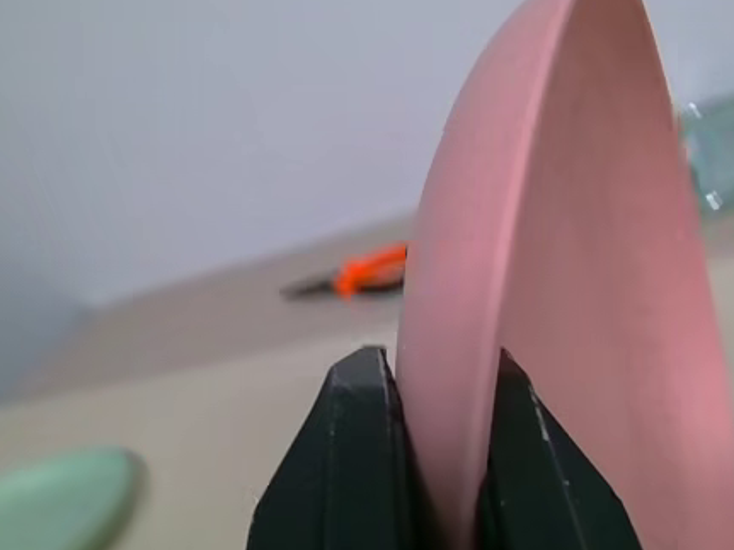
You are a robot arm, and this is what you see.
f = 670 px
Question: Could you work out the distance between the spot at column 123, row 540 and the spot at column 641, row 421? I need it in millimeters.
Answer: 382 millimeters.

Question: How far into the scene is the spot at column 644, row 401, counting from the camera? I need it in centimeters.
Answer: 19.3 centimeters.

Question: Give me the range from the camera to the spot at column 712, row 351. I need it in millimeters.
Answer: 212 millimeters.

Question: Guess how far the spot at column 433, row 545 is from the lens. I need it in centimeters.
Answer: 6.5 centimeters.

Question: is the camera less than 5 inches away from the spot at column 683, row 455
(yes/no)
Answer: No.

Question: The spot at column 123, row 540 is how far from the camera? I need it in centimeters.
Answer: 44.6 centimeters.

